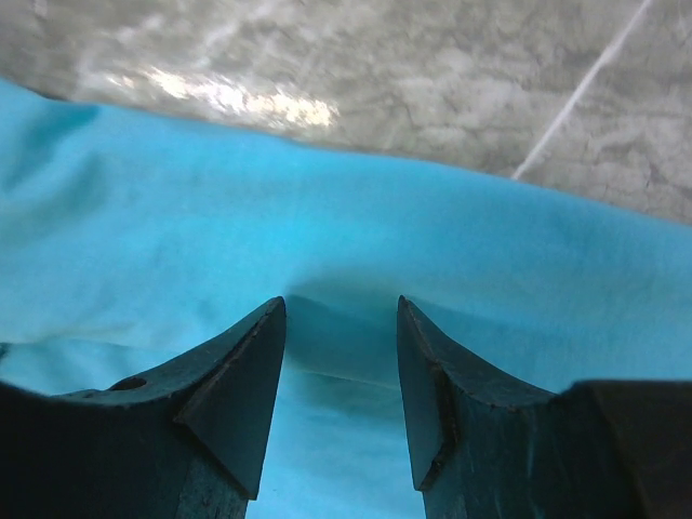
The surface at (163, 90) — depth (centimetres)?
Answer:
Relative to the camera, the surface at (163, 90) sits at a depth of 14.8cm.
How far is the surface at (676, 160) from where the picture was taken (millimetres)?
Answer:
The distance between the lens and the surface at (676, 160) is 139mm.
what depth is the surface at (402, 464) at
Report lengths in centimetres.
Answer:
Measured from the camera, the surface at (402, 464) is 16.5cm away.
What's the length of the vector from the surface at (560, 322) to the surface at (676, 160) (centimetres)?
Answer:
The surface at (560, 322) and the surface at (676, 160) are 6.5cm apart.
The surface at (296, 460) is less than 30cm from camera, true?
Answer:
Yes.
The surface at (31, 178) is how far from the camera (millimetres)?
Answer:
The estimated depth of the surface at (31, 178) from the camera is 140mm.
